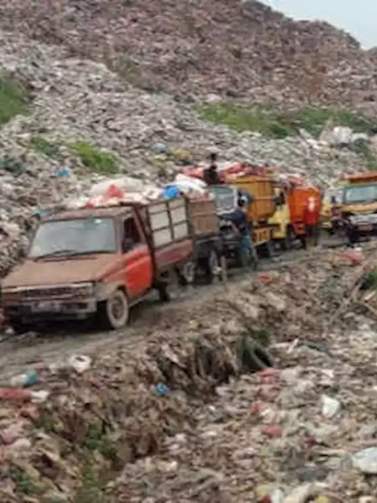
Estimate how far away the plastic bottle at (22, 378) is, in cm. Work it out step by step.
Opposite edges: (11, 385), (38, 374)
Real size ≈ 29.5 cm
Size in pixels = √((38 − 11)² + (385 − 374)²) = 29 px
Focal length ≈ 1170 px
Depth = focal length × real size / size in pixels = 1170 × 29.5 / 29 = 1190.2 cm
